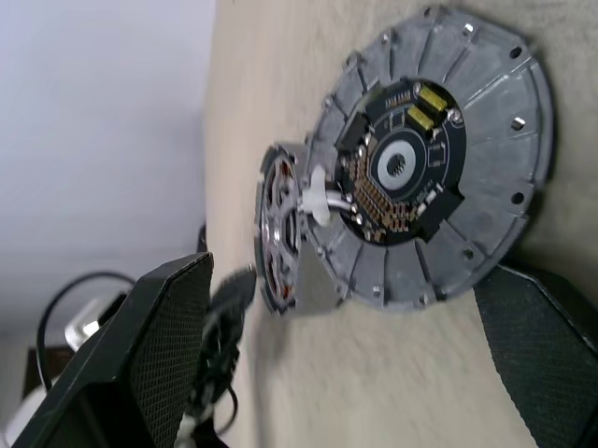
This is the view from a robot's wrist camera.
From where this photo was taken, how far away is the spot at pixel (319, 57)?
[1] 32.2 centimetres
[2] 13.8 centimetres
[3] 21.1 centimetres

[3] 21.1 centimetres

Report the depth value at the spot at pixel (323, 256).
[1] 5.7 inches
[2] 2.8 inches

[1] 5.7 inches

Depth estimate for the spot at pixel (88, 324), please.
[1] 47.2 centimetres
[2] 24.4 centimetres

[2] 24.4 centimetres

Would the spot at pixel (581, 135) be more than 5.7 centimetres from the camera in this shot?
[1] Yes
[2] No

[1] Yes

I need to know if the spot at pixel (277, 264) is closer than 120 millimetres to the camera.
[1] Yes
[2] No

[2] No

